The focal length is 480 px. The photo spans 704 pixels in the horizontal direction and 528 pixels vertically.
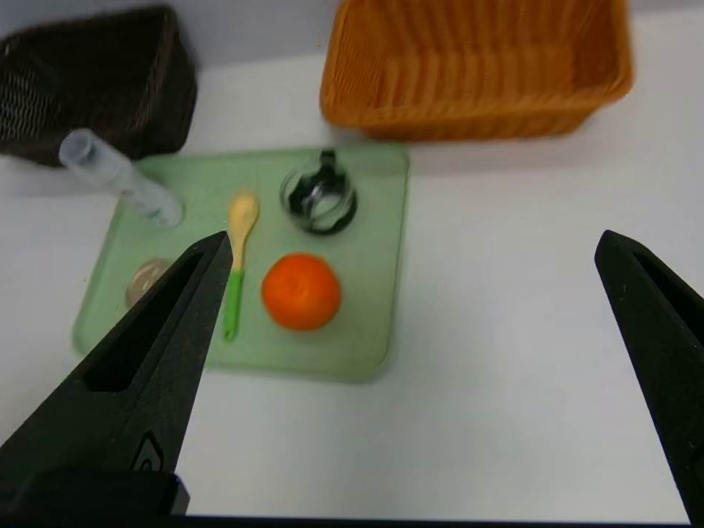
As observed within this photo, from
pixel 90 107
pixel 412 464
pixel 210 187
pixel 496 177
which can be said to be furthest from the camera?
pixel 90 107

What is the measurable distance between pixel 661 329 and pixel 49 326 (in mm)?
645

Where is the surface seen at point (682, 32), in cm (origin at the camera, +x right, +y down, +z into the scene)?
(35.4, -24.8, 49.2)

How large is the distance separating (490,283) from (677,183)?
199 millimetres

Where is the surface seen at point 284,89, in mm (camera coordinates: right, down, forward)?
(-86, -223, 615)

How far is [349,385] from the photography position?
446 millimetres

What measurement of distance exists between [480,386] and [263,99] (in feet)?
1.452

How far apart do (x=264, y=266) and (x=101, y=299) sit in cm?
20.7

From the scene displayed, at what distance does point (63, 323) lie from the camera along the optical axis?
1.875ft

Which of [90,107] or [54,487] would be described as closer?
[54,487]

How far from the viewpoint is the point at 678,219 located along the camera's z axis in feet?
1.373

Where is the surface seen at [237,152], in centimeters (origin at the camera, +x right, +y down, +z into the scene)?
(-14.0, -13.6, 59.0)

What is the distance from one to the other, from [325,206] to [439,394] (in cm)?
23.2

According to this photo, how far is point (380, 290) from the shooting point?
0.472 meters

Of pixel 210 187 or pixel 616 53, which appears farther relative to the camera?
pixel 210 187

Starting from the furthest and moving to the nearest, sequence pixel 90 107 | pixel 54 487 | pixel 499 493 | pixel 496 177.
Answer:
pixel 90 107 → pixel 496 177 → pixel 499 493 → pixel 54 487

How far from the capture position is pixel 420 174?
1.676 ft

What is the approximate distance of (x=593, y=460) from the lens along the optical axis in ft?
1.201

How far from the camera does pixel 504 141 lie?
49.7 cm

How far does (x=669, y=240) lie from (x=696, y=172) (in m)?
0.077

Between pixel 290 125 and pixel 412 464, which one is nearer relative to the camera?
pixel 412 464

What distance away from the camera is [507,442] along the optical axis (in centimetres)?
38.9

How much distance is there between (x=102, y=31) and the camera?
63.3 centimetres
